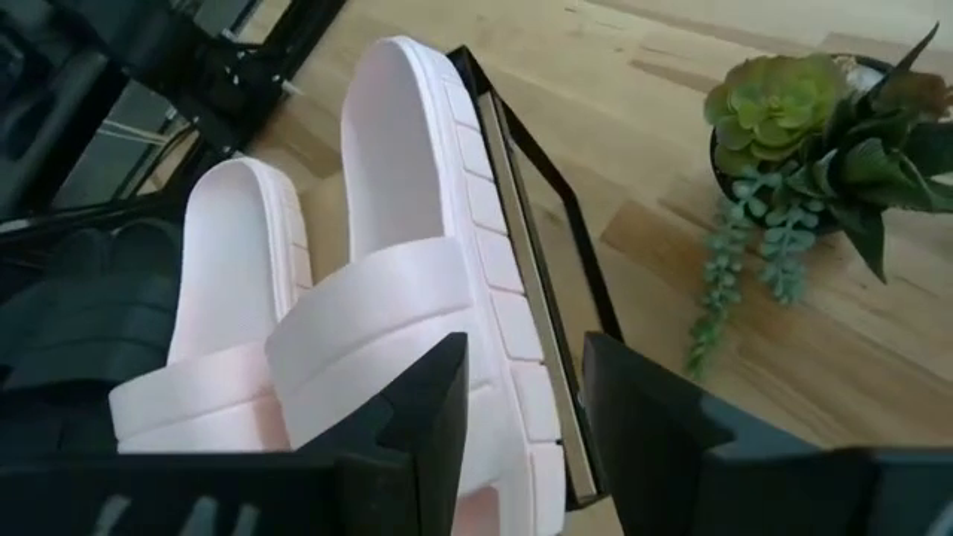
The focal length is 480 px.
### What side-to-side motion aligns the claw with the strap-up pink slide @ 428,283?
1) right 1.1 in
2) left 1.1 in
2)

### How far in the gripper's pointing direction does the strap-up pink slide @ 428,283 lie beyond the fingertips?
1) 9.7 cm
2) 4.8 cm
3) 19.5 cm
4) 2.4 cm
2)

